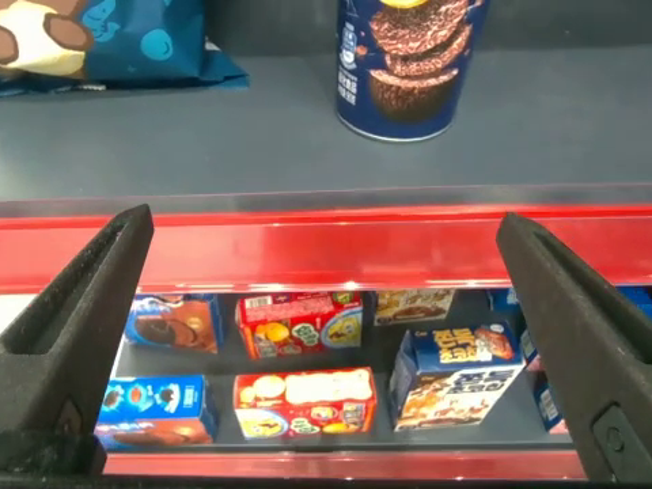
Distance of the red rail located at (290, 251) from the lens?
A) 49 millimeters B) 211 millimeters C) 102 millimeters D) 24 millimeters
B)
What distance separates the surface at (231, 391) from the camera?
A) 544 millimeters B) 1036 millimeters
A)
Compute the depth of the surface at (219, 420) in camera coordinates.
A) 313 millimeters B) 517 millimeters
B)
